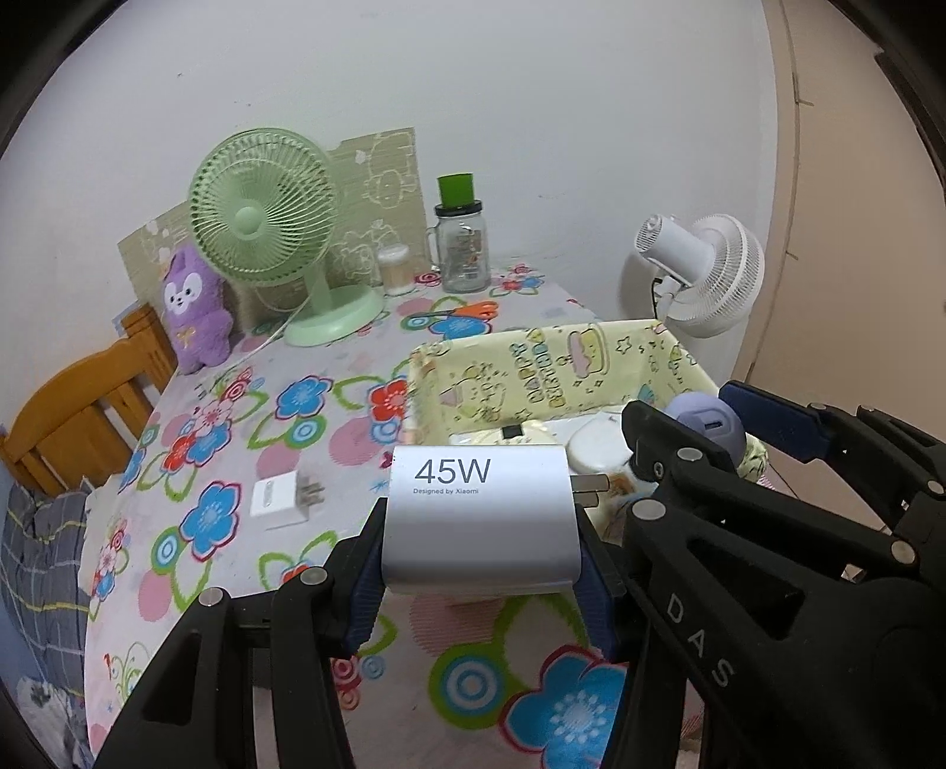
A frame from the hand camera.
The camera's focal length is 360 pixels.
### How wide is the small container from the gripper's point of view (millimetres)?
60 mm.

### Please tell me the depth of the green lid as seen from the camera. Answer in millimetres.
451 mm.

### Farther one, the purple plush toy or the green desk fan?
The purple plush toy.

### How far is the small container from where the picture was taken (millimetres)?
559 mm.

